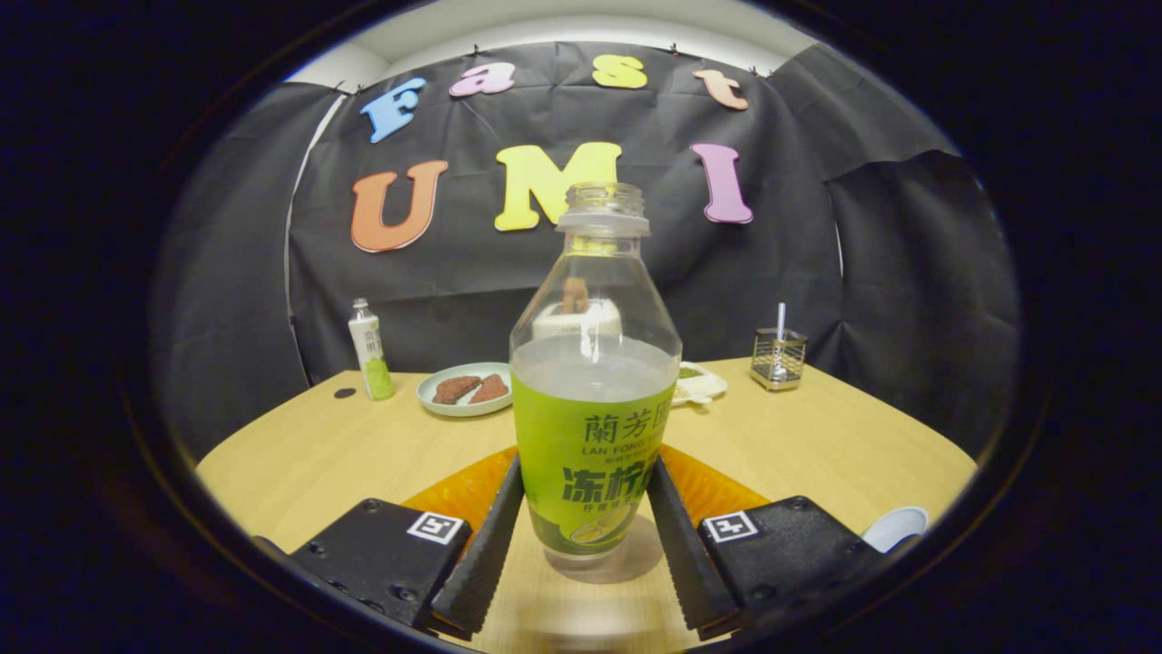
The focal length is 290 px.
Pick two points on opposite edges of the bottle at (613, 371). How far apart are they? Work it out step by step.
Actual span ~ 5.5 cm
Opposite edges: (511, 371), (677, 371)
Span in pixels = 677 - 511 = 166 px
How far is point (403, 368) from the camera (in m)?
0.652
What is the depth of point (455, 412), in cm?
37.5
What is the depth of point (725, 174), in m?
0.633
